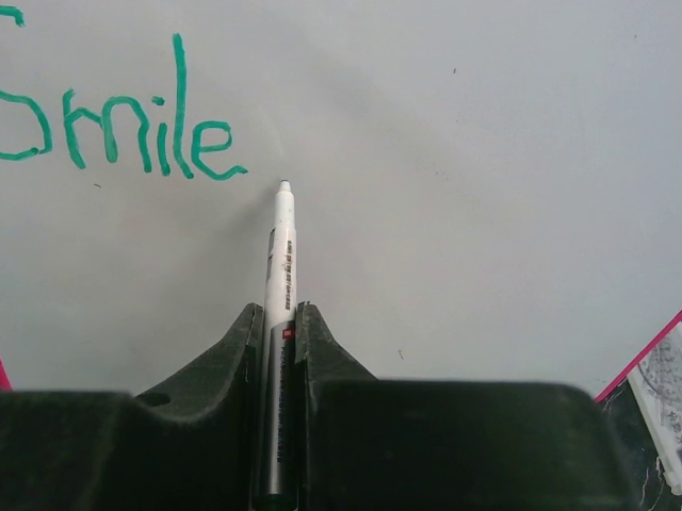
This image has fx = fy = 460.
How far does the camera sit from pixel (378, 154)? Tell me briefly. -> Its depth is about 20.2 centimeters.
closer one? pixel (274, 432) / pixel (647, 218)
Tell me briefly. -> It's pixel (274, 432).
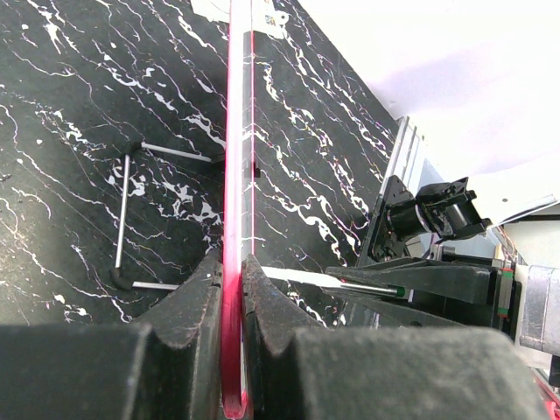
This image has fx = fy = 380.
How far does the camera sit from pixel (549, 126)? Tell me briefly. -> Its depth is about 77.0 centimeters.
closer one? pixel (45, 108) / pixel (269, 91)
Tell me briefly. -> It's pixel (45, 108).
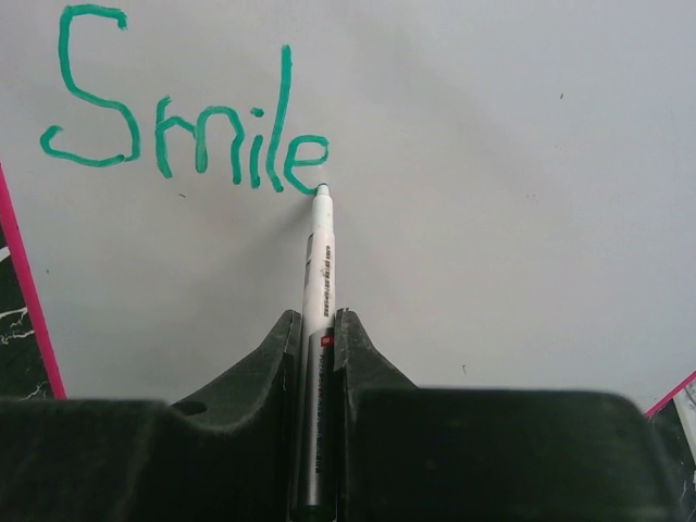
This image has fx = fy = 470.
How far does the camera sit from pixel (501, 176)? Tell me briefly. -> Its depth is about 20.1 centimeters.
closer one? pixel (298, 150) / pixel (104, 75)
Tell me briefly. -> It's pixel (104, 75).
